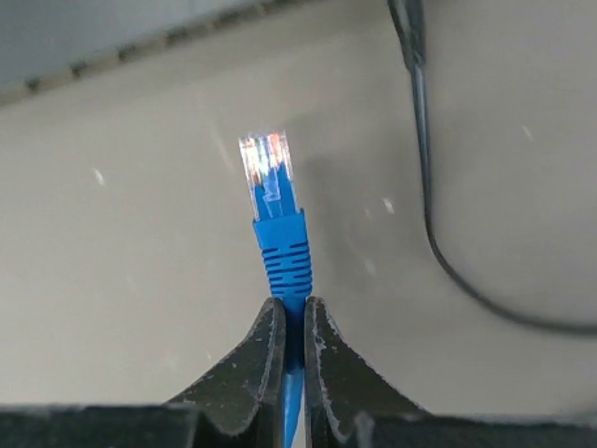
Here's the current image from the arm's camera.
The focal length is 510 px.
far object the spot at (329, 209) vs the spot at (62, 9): The spot at (329, 209)
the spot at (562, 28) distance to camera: 14.1 centimeters
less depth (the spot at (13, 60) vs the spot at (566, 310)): The spot at (13, 60)
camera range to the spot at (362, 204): 16.0 centimeters
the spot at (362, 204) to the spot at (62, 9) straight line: 9.8 centimeters
